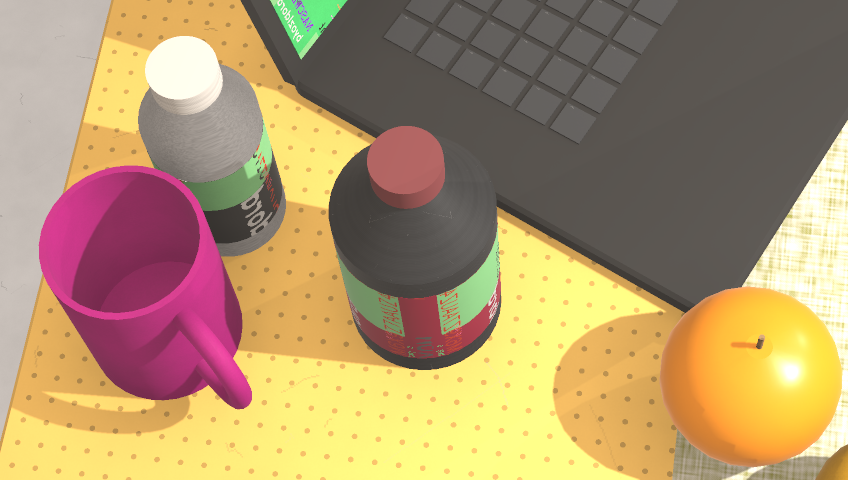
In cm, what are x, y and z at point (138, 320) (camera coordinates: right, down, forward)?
(-11.6, 3.3, 72.6)

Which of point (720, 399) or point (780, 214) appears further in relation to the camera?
point (780, 214)

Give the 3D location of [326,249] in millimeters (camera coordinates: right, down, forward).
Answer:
(-46, 4, 838)

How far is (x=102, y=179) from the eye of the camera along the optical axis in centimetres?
75.3

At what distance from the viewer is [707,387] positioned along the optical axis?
0.732 meters

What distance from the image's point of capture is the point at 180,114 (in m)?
0.737

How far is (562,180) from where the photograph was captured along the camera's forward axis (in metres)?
0.832

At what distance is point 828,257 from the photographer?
32.30 inches

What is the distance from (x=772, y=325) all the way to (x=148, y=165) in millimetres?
312

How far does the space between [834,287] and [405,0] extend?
0.249 m

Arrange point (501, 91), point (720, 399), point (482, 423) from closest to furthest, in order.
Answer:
1. point (720, 399)
2. point (482, 423)
3. point (501, 91)

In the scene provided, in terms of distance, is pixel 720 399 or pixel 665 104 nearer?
pixel 720 399

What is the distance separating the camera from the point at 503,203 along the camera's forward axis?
831 mm

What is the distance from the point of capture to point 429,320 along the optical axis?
75.6cm

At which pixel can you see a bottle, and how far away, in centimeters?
(212, 142), 75.0 centimeters

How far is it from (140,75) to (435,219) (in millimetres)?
237

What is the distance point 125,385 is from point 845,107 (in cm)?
35.7

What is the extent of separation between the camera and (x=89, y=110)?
0.877 meters
